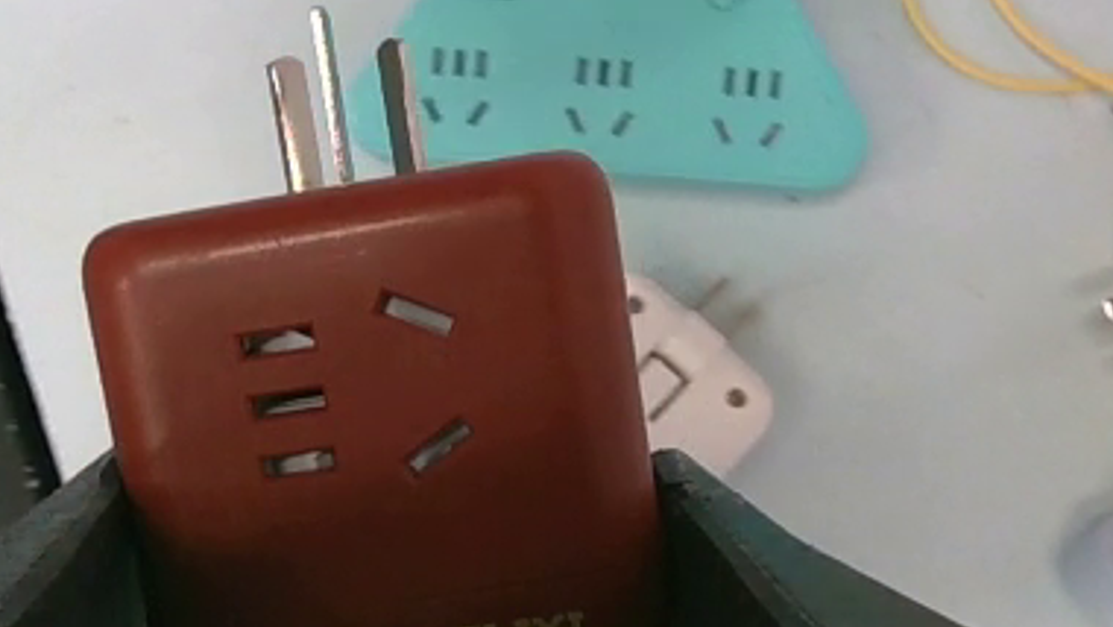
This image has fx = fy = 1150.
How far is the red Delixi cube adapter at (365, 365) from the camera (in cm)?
12.1
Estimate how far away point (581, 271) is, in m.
0.118
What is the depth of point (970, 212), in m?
0.345
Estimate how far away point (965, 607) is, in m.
0.332
